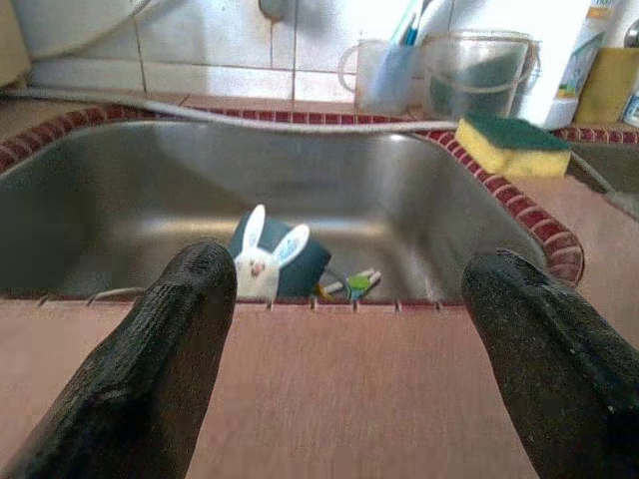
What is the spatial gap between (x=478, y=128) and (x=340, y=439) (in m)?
0.334

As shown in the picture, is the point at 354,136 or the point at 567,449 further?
the point at 354,136

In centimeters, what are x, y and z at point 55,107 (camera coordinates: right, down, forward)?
(-28.8, -13.9, 42.9)

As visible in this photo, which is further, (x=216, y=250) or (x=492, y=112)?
(x=492, y=112)

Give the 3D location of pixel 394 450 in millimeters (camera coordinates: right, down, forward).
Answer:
(23, 68, 127)

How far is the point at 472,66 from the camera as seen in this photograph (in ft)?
1.384

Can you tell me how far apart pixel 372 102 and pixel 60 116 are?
1.110ft

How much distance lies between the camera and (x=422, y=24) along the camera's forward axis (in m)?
0.446

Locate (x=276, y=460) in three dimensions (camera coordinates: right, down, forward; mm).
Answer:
(-14, 68, 121)

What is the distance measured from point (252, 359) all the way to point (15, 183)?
28.9cm

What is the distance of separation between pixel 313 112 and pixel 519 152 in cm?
24.2

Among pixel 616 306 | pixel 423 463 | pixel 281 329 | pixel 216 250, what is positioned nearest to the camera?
pixel 216 250

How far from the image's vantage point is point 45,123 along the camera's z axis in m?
0.382

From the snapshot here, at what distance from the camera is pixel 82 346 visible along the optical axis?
0.507 feet

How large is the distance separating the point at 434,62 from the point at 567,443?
442 mm

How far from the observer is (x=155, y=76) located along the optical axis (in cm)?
50.5

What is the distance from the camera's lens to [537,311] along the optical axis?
75 millimetres

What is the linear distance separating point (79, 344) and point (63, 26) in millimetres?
473

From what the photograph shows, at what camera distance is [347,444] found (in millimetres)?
128

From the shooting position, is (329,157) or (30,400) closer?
(30,400)

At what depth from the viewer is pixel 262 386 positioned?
144mm

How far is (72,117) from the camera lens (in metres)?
0.412

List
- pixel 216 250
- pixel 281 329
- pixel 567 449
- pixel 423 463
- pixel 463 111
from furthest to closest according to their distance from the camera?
pixel 463 111, pixel 281 329, pixel 423 463, pixel 216 250, pixel 567 449
